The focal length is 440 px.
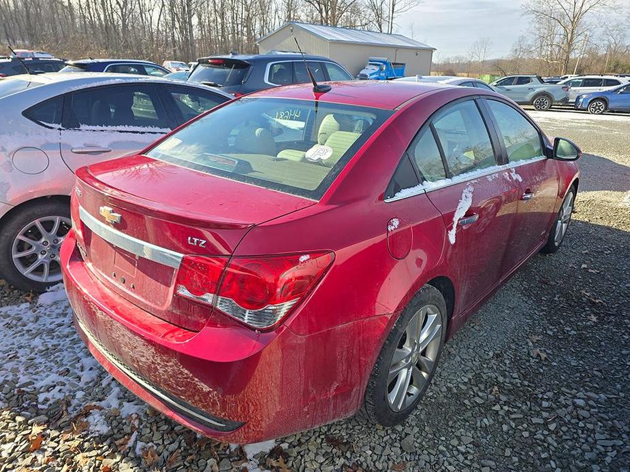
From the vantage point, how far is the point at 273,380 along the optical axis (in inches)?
63.5

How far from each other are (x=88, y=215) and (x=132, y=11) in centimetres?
5325

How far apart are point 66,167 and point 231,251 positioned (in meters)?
2.57

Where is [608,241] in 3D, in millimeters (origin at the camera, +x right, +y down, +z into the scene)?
(3244, 64, 4895)

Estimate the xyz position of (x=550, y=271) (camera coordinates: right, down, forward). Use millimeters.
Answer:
(2228, 338, 4188)

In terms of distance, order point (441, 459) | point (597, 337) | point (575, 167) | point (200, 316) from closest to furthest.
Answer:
point (200, 316)
point (441, 459)
point (597, 337)
point (575, 167)

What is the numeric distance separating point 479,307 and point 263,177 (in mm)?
1766

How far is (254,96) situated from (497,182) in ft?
5.57

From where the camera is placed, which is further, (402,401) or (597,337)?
(597,337)

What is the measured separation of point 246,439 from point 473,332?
207 centimetres

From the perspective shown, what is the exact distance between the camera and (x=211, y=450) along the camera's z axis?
2.11m

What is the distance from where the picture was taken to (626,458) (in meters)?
2.21

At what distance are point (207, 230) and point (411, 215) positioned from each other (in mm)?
954

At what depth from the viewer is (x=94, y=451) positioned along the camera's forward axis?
2104mm

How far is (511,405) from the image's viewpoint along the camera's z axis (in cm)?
251

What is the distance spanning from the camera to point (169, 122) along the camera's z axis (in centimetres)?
422

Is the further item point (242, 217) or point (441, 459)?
point (441, 459)

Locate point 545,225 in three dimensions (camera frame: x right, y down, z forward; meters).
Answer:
(2.03, -0.09, 3.90)

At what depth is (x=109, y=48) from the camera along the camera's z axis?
43.1 m

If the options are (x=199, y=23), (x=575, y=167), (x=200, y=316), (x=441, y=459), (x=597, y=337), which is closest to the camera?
(x=200, y=316)

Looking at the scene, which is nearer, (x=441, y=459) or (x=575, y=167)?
(x=441, y=459)

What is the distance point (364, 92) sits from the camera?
268 centimetres

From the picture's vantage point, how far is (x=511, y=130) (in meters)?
3.27
